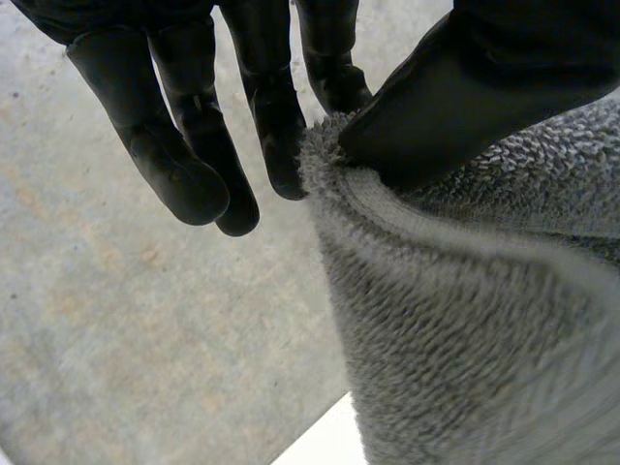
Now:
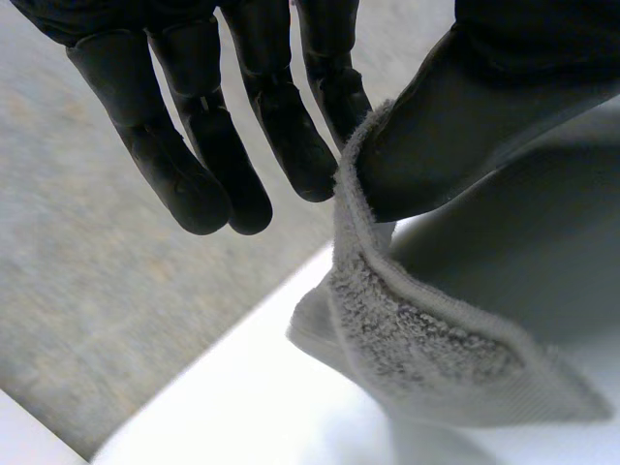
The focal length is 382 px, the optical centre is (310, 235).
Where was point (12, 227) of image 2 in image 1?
[89, 360]
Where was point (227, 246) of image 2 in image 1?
[273, 377]
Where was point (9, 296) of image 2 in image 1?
[78, 426]
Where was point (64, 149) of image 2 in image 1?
[141, 290]
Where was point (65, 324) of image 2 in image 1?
[123, 453]
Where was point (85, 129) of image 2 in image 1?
[160, 273]
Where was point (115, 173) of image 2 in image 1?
[181, 311]
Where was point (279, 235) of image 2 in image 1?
[321, 366]
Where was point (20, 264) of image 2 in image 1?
[92, 395]
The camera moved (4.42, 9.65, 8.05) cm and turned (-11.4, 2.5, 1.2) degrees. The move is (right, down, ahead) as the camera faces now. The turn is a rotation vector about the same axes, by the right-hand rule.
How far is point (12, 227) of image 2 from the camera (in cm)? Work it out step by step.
Same point in image 1: (89, 360)
Lens distortion: small
Without the rotation = (89, 360) rotated by (11.4, -2.5, -1.2) degrees = (79, 287)
Parallax in x = 79 − 12 = 67 px
Pixels from centre = 79 − 310 = -231 px
Depth = (focal length × move right − pixels from centre × move ahead) / parallax = (382 × 4.42 − (-231) × 8.05) / 67 = (1688.44 − (-1859.55)) / 67 = 3547.99 / 67 = 53.0 cm
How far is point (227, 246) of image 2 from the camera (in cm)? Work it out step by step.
Same point in image 1: (273, 377)
Lens distortion: small
Without the rotation = (273, 377) rotated by (11.4, -2.5, -1.2) degrees = (260, 297)
Parallax in y = 297 − 246 = 51 px
Pixels from centre = 297 − 235 = 62 px
Depth = (focal length × move down − pixels from centre × move ahead) / parallax = (382 × 9.65 − 62 × 8.05) / 51 = (3686.3 − 499.1) / 51 = 3187.2 / 51 = 62.5 cm
